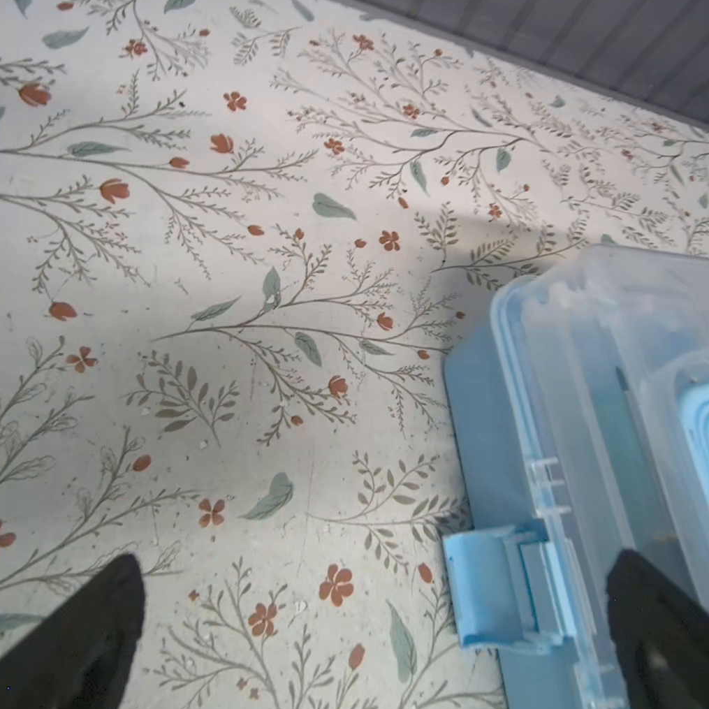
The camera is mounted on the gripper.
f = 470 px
As the camera sees it, are both 'the gripper isn't left of the blue latch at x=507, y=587' and 'the blue latch isn't right of the gripper' true?
Answer:
No.
Suppose the blue latch moved straight down the image without any sideways drift. Would it end up in the right half of the frame?
Answer:
Yes.
